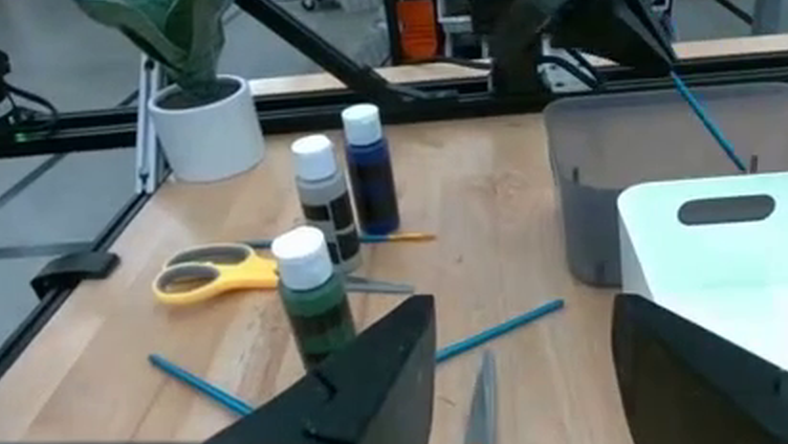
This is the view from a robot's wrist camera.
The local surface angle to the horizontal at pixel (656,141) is 82 degrees.
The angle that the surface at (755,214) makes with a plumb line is 8 degrees.
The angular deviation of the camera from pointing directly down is 57 degrees.
